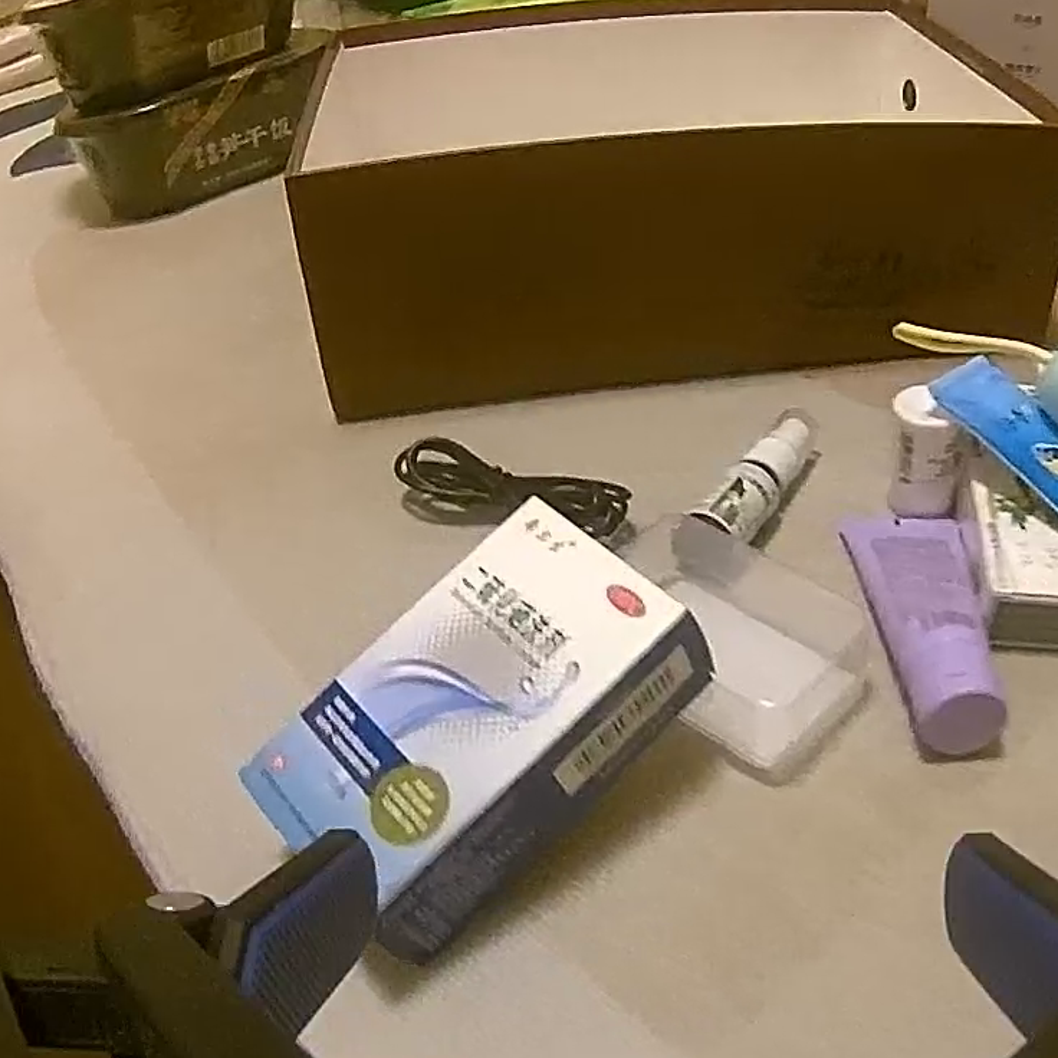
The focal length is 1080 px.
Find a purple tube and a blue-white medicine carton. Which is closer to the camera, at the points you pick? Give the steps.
Purple tube: pixel (929, 633), depth ~ 33.4 cm
Blue-white medicine carton: pixel (476, 712), depth ~ 27.4 cm
Depths: 27.4 < 33.4
Answer: blue-white medicine carton
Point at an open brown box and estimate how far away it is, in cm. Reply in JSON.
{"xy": [677, 281], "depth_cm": 43.9}
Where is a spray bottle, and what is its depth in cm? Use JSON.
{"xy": [756, 489], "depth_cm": 39.0}
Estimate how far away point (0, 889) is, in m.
0.80
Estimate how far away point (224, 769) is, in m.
0.33
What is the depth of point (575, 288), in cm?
43.2
